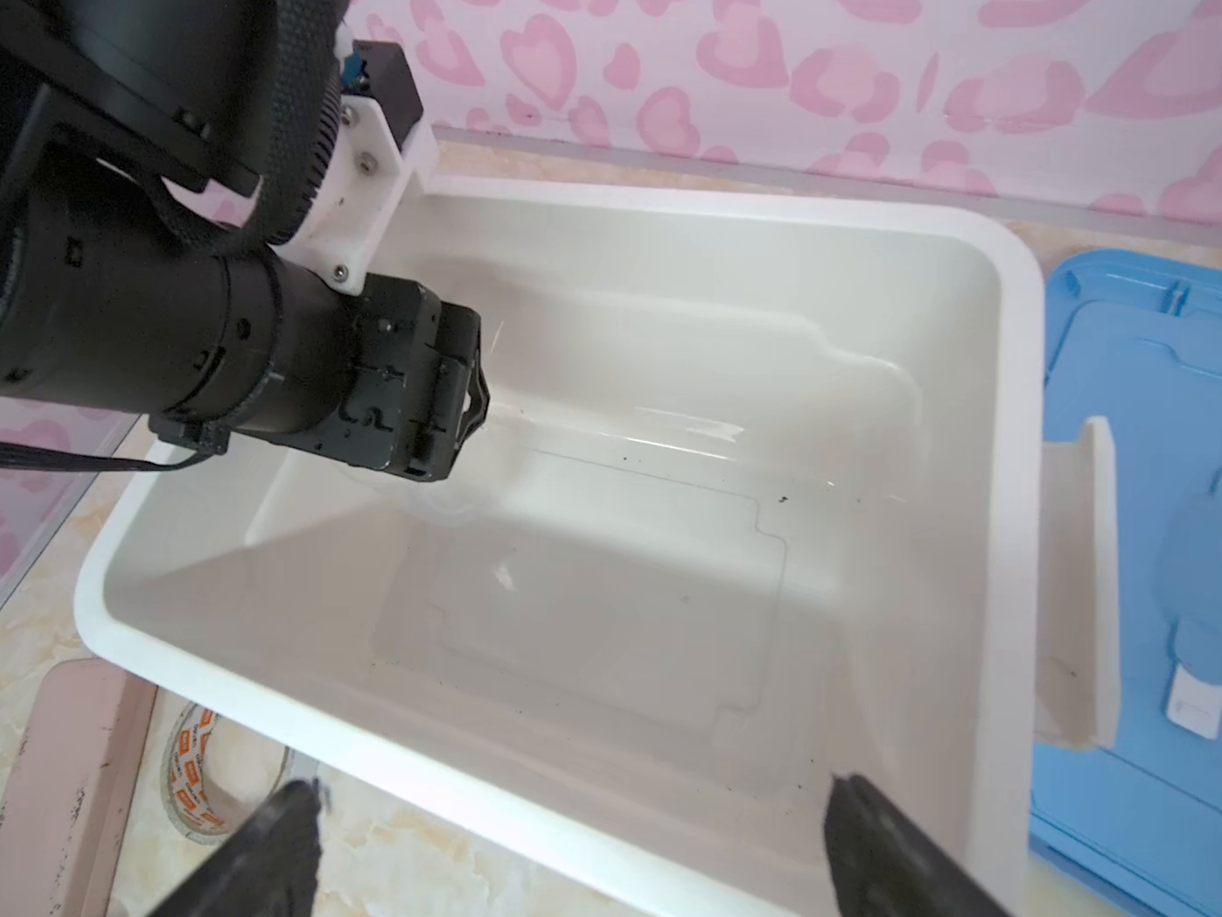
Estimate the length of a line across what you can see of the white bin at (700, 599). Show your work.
Real size ≈ 23.8 cm
Opposite edges: (500, 843), (799, 198)
Apparent size = √((799 − 500)² + (843 − 198)²) = 711 px
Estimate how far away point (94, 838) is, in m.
0.348
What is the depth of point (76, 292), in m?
0.122
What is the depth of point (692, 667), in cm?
33.3
